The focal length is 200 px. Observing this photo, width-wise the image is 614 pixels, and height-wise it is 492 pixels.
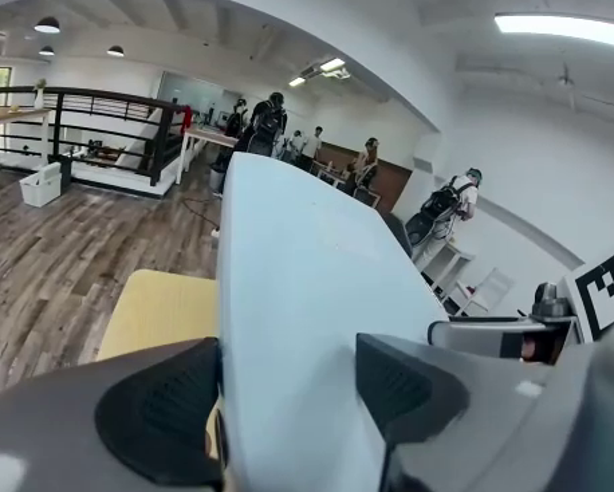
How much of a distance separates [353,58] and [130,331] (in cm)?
285.6

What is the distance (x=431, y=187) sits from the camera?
2983mm

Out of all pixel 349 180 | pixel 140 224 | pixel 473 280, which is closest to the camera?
pixel 140 224

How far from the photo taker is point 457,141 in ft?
8.569

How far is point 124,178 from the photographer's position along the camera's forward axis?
1705 mm

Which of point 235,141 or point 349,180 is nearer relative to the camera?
point 235,141

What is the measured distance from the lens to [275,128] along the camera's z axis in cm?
216.3

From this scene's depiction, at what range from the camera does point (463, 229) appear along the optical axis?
8.555 feet

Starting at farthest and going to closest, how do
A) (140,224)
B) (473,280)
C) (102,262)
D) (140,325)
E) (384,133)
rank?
1. (384,133)
2. (473,280)
3. (140,224)
4. (102,262)
5. (140,325)

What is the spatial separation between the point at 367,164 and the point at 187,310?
3528 millimetres

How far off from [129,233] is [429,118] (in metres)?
3.929

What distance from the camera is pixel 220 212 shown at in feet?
7.179

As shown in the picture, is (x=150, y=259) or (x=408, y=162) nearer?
(x=150, y=259)

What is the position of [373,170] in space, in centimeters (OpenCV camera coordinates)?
(112.5, -125.4, 321.4)

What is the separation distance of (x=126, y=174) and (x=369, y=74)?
3.197 meters

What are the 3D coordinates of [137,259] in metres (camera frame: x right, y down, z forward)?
(-1.158, 0.099, 1.120)

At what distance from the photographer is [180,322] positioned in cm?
24.1

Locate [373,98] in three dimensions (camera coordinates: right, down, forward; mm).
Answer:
(1820, -3885, 4544)

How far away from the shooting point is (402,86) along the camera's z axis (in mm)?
2134

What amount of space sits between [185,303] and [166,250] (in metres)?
1.377

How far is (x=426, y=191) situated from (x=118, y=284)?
3917mm

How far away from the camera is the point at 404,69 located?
2007 millimetres

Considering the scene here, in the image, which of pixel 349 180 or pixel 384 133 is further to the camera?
pixel 384 133
